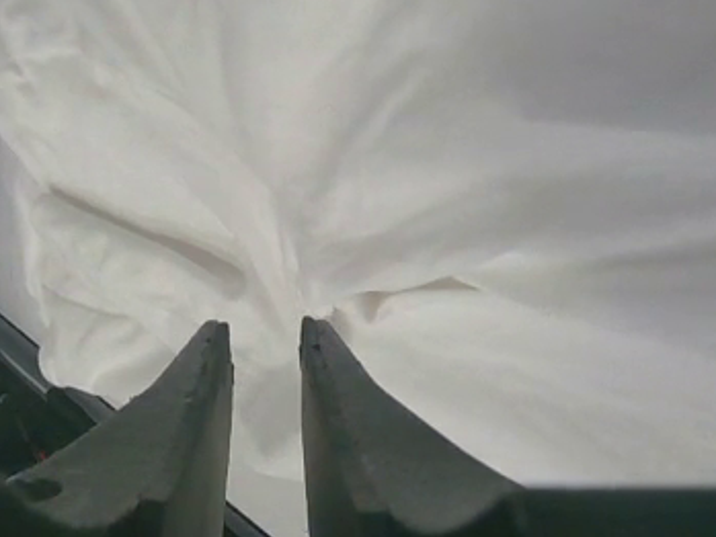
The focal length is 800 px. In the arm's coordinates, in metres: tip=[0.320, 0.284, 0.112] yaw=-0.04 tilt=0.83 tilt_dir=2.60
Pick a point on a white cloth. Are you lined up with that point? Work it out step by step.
White cloth: pixel (583, 152)
Spot straight below the gripper: (512, 183)
Offset right in the picture ≈ 0.016 m
Offset up in the picture ≈ 0.014 m
Picture right, in the arm's axes = (cos(yaw), sin(yaw)) = (cos(-0.04), sin(-0.04)) = (0.999, -0.040)
Picture up, in the arm's axes = (-sin(yaw), cos(yaw)) = (0.040, 0.999)
Move = offset right × picture right + offset up × picture up = 0.016 × (0.999, -0.040) + 0.014 × (0.040, 0.999) = (0.017, 0.013) m
Goal = tip + move = (0.320, 0.284) + (0.017, 0.013) = (0.337, 0.297) m
Length of the move = √(0.017² + 0.013²) = 0.021 m
Lined up (within 0.02 m)? 0.021 ≥ 0.02, so no
